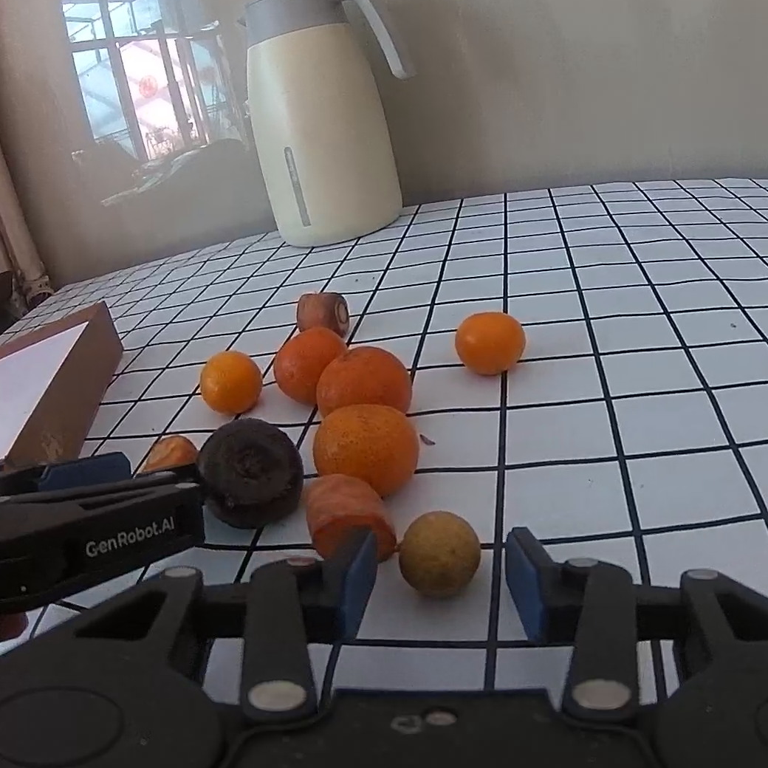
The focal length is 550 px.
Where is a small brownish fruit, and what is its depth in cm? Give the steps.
Location: (440, 545)
Opposite edges: (414, 588), (464, 519)
Size in the image = √((464 - 414)² + (588 - 519)²) = 85 px
Physical size ≈ 2.5 cm
Distance = focal length · physical size / size in the image = 550 · 2.5 / 85 = 16.2 cm
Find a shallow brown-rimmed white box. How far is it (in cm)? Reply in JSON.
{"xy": [58, 388], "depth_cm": 26.8}
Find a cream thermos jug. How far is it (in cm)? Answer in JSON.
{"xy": [317, 115], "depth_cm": 44.1}
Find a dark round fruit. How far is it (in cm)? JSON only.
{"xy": [252, 468], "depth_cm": 20.1}
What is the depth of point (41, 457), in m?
0.232
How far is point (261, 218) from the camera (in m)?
0.637
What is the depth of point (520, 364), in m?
0.272
